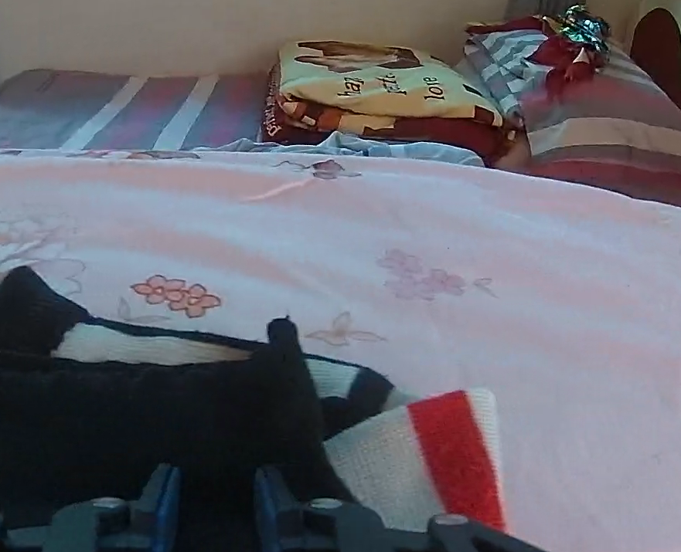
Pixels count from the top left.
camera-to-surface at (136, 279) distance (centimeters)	24.6
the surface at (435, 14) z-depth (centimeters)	159.2
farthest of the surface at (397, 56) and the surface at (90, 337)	surface at (397, 56)
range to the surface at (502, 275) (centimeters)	28.9
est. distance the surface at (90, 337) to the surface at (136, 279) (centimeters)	5.1
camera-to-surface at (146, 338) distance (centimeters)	20.4
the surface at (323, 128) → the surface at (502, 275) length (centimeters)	88.7
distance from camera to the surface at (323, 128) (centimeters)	112.0
